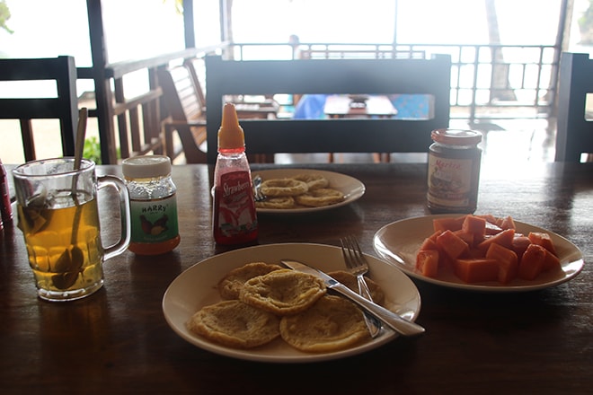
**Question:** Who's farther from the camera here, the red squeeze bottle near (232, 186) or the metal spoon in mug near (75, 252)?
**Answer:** The red squeeze bottle

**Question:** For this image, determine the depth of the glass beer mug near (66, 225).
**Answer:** 78.6 cm

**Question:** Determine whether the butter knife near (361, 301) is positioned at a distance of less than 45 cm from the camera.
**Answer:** No

